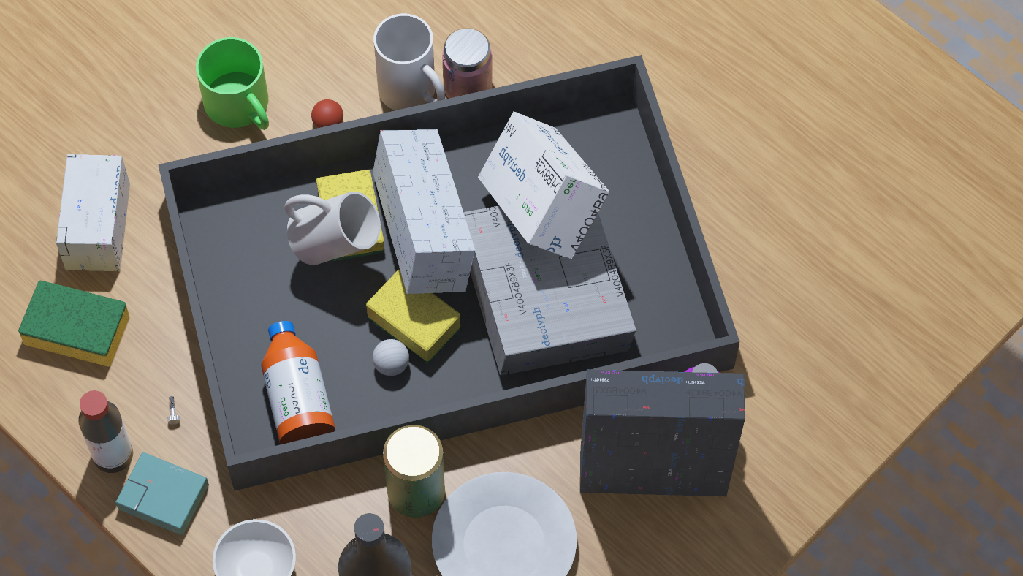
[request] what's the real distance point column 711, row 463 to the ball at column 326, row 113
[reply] 0.66 meters
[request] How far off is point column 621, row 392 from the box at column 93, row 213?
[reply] 0.70 meters
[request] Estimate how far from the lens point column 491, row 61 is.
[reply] 2.86 meters
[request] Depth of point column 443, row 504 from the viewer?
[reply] 2.66 meters
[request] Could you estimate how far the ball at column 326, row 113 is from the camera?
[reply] 2.87 meters
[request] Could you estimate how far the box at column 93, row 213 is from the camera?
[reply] 2.77 meters
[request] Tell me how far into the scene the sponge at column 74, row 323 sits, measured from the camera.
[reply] 2.74 meters
